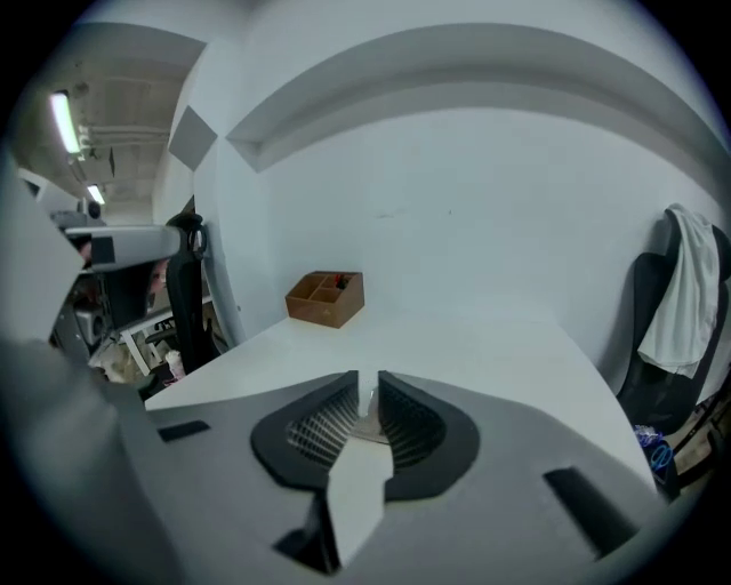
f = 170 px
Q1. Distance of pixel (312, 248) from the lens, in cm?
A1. 61.0 cm.

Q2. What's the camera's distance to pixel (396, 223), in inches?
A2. 18.1 in.

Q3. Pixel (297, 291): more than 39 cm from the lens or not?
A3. Yes.

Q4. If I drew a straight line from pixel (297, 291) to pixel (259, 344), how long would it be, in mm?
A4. 207 mm.

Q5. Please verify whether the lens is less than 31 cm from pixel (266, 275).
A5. No.

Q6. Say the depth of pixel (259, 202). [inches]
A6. 25.8 in.

